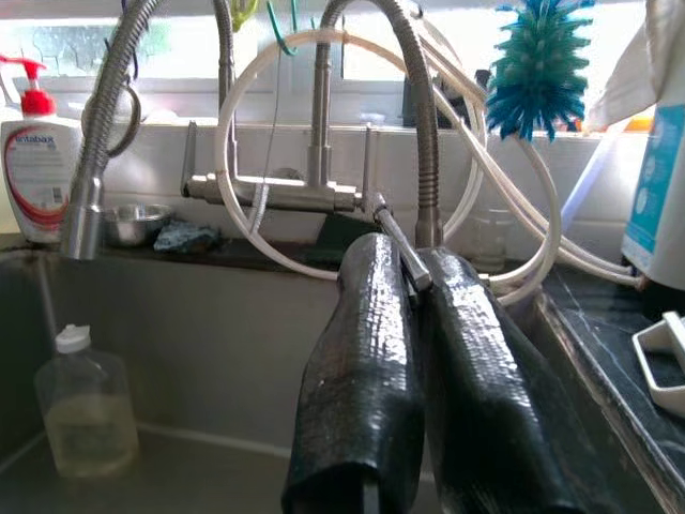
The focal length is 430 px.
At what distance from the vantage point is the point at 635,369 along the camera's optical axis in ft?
0.776

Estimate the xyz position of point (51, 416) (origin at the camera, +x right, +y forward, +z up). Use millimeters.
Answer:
(-292, 429, -169)

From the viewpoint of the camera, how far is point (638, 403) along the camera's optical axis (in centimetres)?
21.0

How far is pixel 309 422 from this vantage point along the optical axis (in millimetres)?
59

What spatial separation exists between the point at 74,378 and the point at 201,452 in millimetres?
160

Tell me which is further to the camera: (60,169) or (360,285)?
(60,169)

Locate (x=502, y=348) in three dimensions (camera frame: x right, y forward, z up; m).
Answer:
(0.023, 0.062, -0.015)

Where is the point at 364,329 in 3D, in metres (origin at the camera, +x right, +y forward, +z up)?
(0.003, 0.063, -0.012)

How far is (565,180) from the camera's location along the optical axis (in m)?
0.376

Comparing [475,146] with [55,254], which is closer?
[475,146]

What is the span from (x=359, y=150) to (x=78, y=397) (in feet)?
1.214

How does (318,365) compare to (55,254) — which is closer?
(318,365)

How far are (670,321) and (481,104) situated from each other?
179 mm

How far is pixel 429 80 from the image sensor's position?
0.873 ft

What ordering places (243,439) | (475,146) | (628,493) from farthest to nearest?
(243,439) > (475,146) > (628,493)

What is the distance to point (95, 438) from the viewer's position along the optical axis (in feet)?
1.441

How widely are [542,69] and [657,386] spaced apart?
0.181m

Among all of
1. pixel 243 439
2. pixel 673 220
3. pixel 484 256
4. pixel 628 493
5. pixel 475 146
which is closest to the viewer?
pixel 628 493

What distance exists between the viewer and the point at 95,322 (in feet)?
1.607

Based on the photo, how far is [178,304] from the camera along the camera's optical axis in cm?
46.1

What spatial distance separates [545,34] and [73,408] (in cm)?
51.5

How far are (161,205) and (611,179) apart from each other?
1.478 feet

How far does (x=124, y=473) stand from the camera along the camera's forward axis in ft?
1.498
